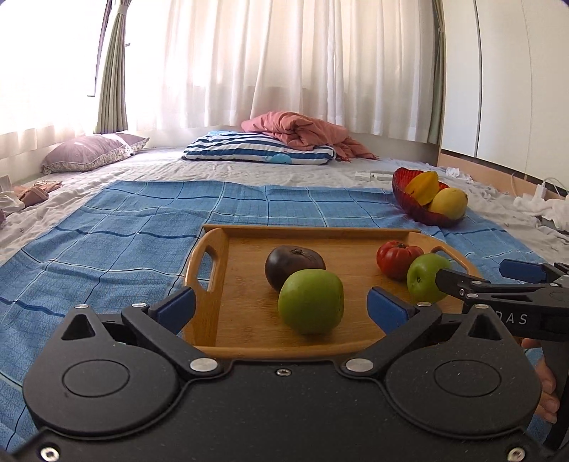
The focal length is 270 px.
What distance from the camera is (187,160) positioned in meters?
1.170

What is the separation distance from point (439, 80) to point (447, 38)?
35.9 cm

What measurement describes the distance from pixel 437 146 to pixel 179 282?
203.0 cm

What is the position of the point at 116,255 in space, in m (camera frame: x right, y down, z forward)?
(-0.245, 0.046, 0.332)

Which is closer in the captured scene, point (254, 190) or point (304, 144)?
point (254, 190)

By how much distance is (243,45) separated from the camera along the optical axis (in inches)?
55.30

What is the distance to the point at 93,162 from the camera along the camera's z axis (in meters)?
0.976

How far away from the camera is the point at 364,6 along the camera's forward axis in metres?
1.337

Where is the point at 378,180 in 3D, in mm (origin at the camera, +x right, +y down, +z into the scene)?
(377, -174, 996)

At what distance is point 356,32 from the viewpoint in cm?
142.0

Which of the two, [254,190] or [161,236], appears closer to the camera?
[161,236]

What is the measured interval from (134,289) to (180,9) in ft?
6.083

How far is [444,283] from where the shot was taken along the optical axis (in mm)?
178

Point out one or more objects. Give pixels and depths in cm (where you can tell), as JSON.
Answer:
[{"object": "red tomato", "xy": [397, 256], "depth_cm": 30.9}, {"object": "pink blanket", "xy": [302, 130], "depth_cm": 116.5}, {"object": "wooden tray", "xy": [356, 235], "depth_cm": 43.0}, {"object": "dark purple tomato", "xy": [293, 265]}, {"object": "red glass bowl", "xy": [405, 203]}]

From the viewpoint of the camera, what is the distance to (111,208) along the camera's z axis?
48.0 cm

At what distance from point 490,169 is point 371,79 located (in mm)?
990

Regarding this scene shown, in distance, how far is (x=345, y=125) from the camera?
167.1 centimetres

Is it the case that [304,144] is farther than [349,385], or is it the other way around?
[304,144]
